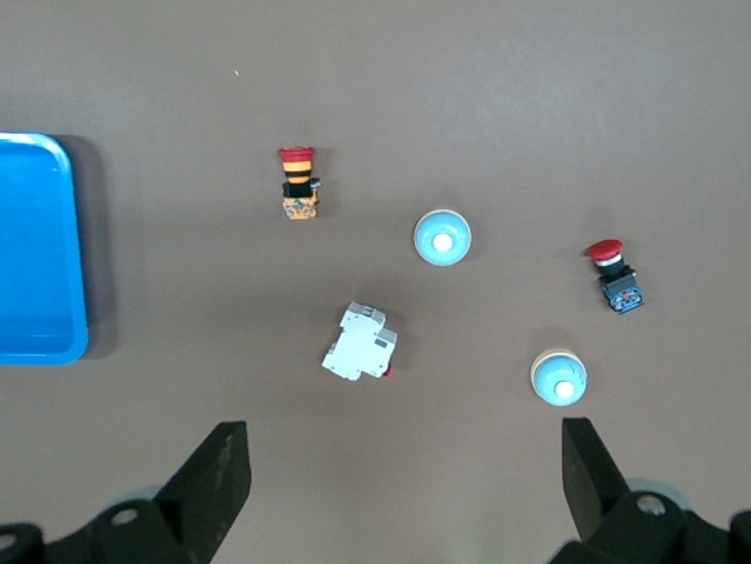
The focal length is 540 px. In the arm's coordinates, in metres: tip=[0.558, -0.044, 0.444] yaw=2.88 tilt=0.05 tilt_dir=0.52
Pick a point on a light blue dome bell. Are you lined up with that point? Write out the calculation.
Light blue dome bell: at (441, 232)
Going straight down, the gripper lands at: (440, 231)
Gap right in the picture ~ 0.001 m
Gap up in the picture ~ -0.002 m
Picture right, in the arm's axes = (cos(yaw), sin(yaw)) = (cos(2.88), sin(2.88)) = (-0.966, 0.259)
Picture up, in the arm's axes = (-sin(yaw), cos(yaw)) = (-0.259, -0.966)
Move = gap right * picture right + gap up * picture up = 0.001 * (-0.966, 0.259) + (-0.002) * (-0.259, -0.966) = (0.000, 0.002) m
Goal = tip + move = (0.558, -0.044) + (0.000, 0.002) = (0.558, -0.042) m
Distance to move = sqrt(0.000**2 + 0.002**2) = 0.002 m
Lined up (within 0.02 m)? 0.002 < 0.02, so yes
